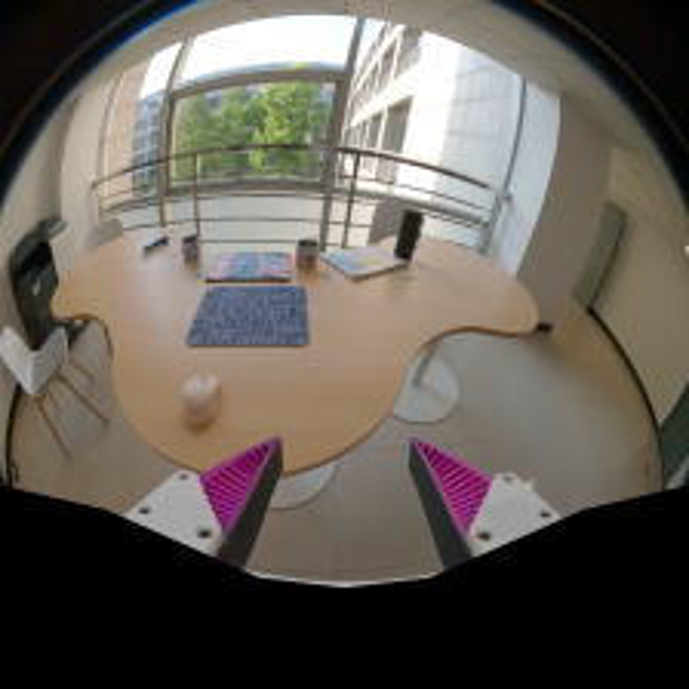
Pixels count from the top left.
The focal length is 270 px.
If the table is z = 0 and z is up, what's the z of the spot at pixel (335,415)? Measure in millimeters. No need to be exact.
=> 0 millimeters
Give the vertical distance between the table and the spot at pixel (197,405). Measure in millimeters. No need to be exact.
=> 35 millimeters
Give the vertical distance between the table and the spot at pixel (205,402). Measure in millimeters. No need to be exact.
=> 32 millimeters
